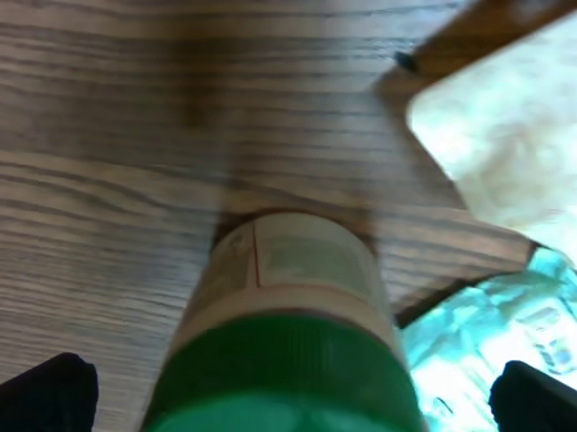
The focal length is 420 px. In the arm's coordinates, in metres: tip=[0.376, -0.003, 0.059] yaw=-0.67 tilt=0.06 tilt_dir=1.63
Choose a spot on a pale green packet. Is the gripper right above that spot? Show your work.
Pale green packet: pixel (515, 319)
Going straight down, the gripper lands at: (286, 380)
Offset right in the image: about 0.075 m
Offset up in the image: about -0.013 m, ignoring height (the point only appears above the landing spot because of the viewpoint)
Image right, in the arm's axes = (cos(yaw), sin(yaw)) = (cos(-0.67), sin(-0.67)) = (0.784, -0.621)
Image up, in the arm's axes = (-sin(yaw), cos(yaw)) = (0.621, 0.784)
Move = offset right * image right + offset up * image up = 0.075 * (0.784, -0.621) + (-0.013) * (0.621, 0.784) = (0.051, -0.057) m
Goal = tip + move = (0.376, -0.003) + (0.051, -0.057) = (0.427, -0.060) m
Length of the move = sqrt(0.051^2 + (-0.057)^2) = 0.076 m
Lined up (within 0.02 m)? 0.076 >= 0.02, so no
